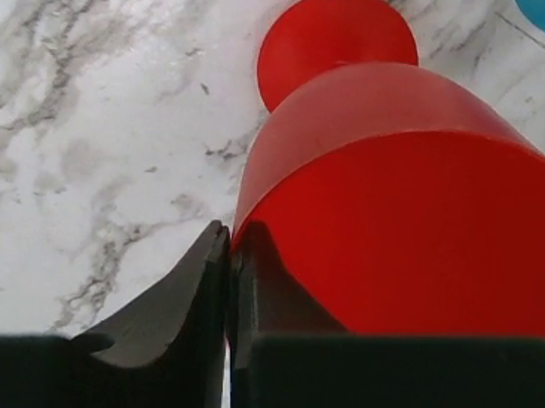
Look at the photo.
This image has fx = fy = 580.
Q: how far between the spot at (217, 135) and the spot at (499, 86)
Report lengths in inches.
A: 5.7
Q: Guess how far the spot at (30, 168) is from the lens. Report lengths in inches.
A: 12.4
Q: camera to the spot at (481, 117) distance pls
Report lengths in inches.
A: 5.1
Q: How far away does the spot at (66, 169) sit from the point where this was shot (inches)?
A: 12.4
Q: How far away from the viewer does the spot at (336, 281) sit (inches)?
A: 6.8
